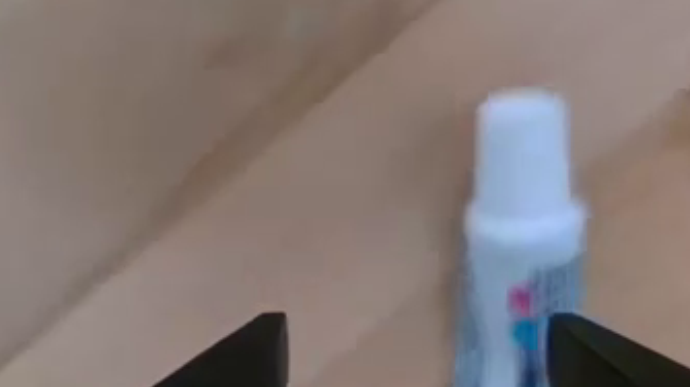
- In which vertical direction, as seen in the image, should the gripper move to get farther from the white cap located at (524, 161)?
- Down.
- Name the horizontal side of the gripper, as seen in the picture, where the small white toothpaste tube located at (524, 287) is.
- Right.
